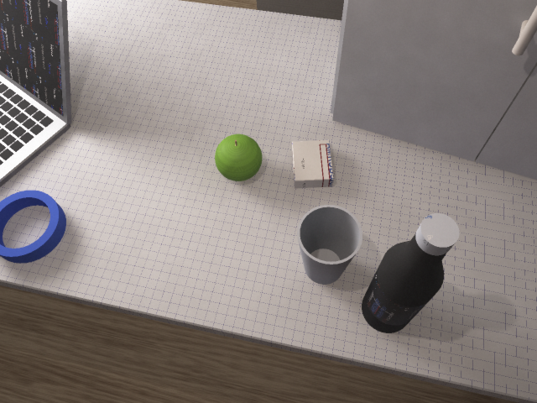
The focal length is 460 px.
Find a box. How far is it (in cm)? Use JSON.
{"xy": [312, 164], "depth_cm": 65.0}
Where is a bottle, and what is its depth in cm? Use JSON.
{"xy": [409, 274], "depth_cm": 41.7}
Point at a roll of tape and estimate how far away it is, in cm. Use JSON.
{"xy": [47, 237], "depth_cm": 60.9}
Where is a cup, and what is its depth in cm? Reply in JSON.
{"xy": [328, 242], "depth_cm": 59.2}
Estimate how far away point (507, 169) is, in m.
0.650
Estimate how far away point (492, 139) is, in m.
0.614
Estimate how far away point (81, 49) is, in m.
0.806
